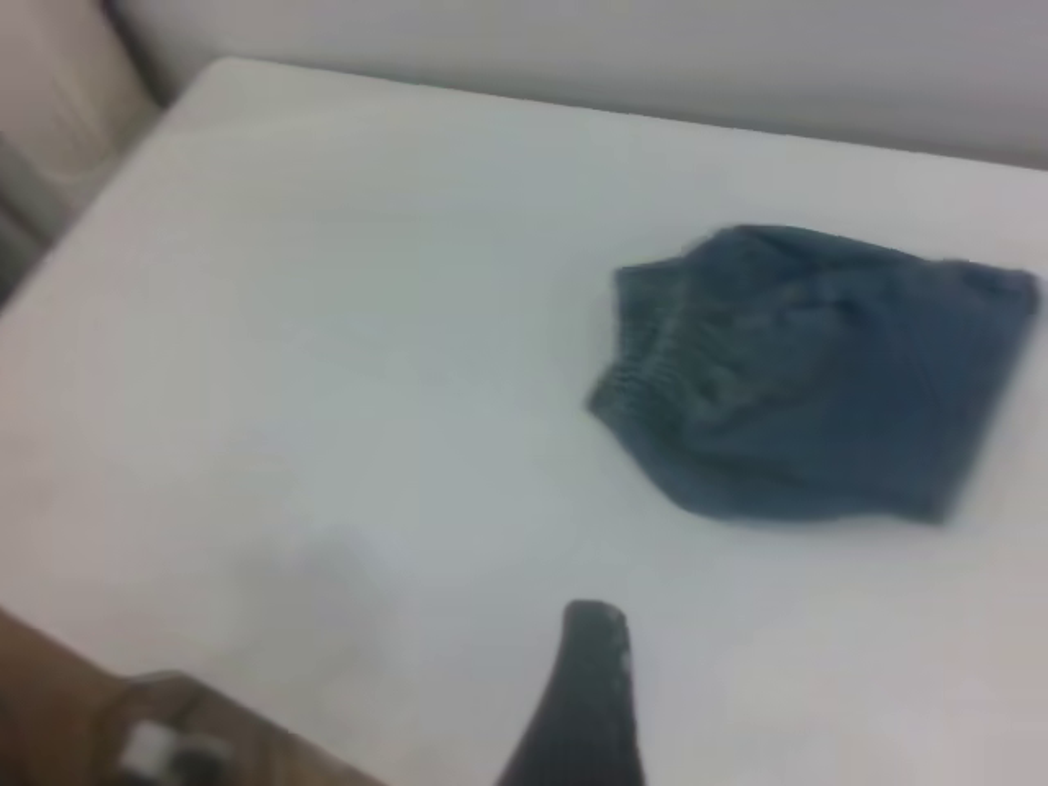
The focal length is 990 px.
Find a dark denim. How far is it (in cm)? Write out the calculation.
Position in the image: (803, 372)
Endpoints: (617, 345), (989, 417)
Apparent span = √((989 - 617)² + (417 - 345)²) = 379 px
Actual span ≈ 23.5 cm
Distance from the camera = focal length · actual span / apparent span = 990 · 23.5 / 379 = 61.4 cm
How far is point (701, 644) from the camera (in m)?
0.61
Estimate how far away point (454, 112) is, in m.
0.95
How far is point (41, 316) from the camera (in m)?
1.00
